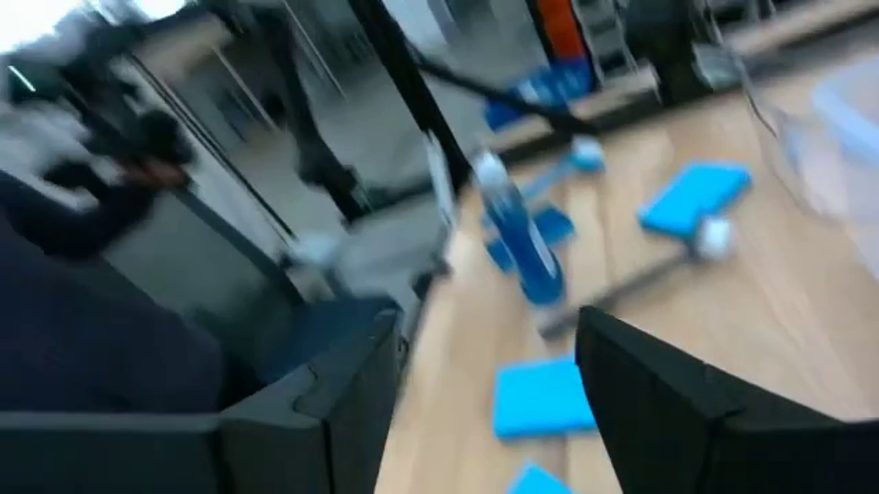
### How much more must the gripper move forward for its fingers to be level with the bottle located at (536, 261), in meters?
0.323

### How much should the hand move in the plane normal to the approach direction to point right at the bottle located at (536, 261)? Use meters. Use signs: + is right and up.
[+0.085, -0.114]

